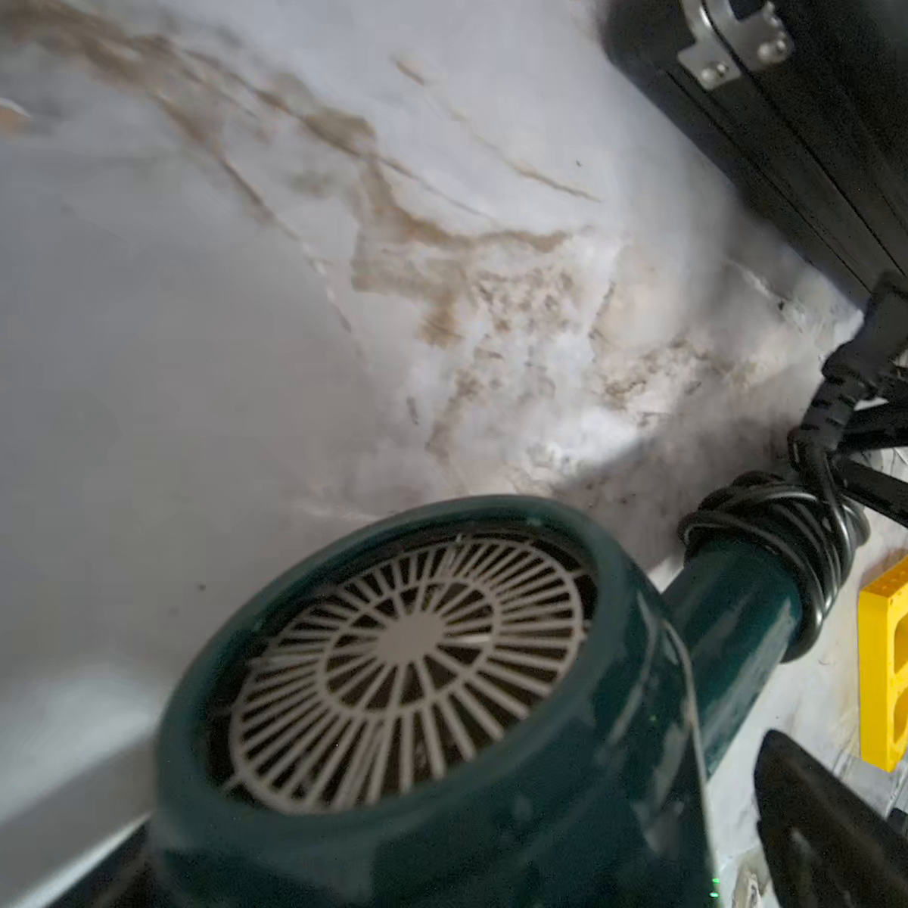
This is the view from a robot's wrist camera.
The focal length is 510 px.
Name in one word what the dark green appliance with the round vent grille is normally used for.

Drying

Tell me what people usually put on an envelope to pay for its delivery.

A postage stamp

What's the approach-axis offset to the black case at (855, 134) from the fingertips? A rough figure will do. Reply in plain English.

Approximately 4 inches.

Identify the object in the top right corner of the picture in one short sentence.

It is a black case with metal hardware.

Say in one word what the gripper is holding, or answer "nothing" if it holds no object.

Nothing

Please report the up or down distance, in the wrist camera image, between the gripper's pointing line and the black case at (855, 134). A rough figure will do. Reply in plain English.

Moving 4 inches up aligns it.

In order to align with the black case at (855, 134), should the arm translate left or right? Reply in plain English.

Right, judging by the image.

